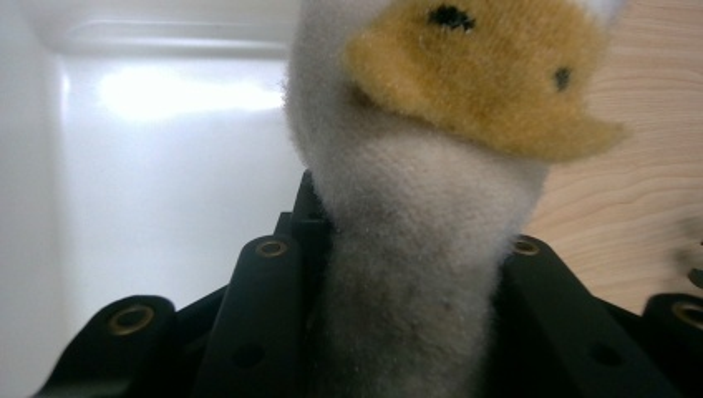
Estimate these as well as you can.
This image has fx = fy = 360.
Measure how far the plush toy at (415,249) and the surface at (362,345) are from each other. Answer in millimeters. Roughly is fine. Don't use digits. Answer: Twenty-two millimetres.
Tell me the distance between the surface at (68,29) and the surface at (665,198). Answer in millimeters. Roughly is fine. Don't use digits. Answer: Five hundred seven millimetres.
From the camera, how far is the plush toy at (415,249)? Answer in millimeters. Roughly is fine. Don't use digits. Answer: Sixty-three millimetres.
What is the distance between the camera and the surface at (493,347)? Answer in millimeters. Roughly is fine. Don't use digits. Answer: Sixty-seven millimetres.
what is distance between the surface at (493,347) and the surface at (121,52)
Answer in millimeters. Roughly is fine. Don't use digits. Answer: Two hundred sixty millimetres.
Can you see whether the surface at (68,29) or the surface at (362,345) is farther from the camera? Answer: The surface at (68,29).
What's the depth to the surface at (113,246)? Answer in millimeters. Roughly is fine. Don't use digits. Answer: Two hundred eleven millimetres.
Please compute the straight-line distance between the surface at (246,93) and the surface at (113,246). Answer in millimeters. Roughly is fine. Don't use digits. Answer: One hundred twenty-five millimetres.
